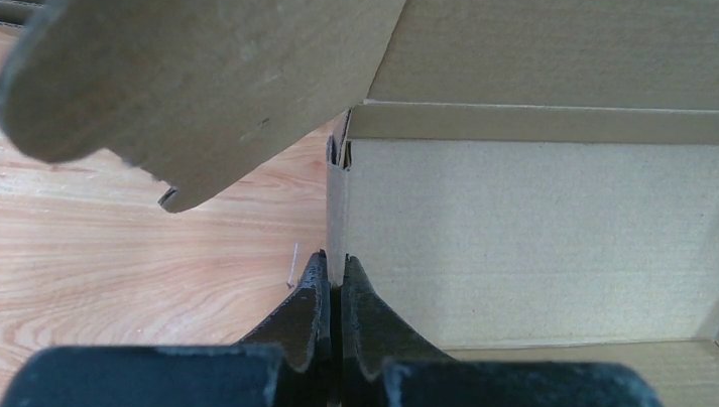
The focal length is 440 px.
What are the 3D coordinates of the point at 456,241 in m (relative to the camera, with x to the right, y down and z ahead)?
(0.037, 0.015, 0.170)

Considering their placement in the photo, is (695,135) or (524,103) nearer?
(524,103)

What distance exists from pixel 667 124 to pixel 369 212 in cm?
10.9

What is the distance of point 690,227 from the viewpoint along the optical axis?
0.185 metres

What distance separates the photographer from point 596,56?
4.92 inches

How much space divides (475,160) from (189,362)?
0.477 ft

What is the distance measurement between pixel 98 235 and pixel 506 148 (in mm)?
192

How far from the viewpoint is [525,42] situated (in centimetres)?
11.9

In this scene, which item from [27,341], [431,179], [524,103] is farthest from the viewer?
[27,341]

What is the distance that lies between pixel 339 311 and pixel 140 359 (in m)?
0.068

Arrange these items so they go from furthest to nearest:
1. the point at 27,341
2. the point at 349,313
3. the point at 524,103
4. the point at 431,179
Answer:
the point at 27,341
the point at 431,179
the point at 524,103
the point at 349,313

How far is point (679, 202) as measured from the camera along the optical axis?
0.594 feet

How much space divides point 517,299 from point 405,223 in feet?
0.197

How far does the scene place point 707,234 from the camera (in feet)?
0.612

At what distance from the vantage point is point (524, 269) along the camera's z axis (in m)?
0.178

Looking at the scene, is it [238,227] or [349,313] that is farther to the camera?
[238,227]

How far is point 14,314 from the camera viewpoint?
0.616 feet

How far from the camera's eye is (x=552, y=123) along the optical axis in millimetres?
153

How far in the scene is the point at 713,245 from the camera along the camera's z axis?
18.8 cm

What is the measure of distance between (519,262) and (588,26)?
9.3 centimetres

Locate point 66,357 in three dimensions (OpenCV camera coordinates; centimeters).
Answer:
(-2.3, 1.2, 3.3)

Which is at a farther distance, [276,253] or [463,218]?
[276,253]

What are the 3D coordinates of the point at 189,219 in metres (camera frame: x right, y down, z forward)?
(-0.088, 0.008, 0.222)
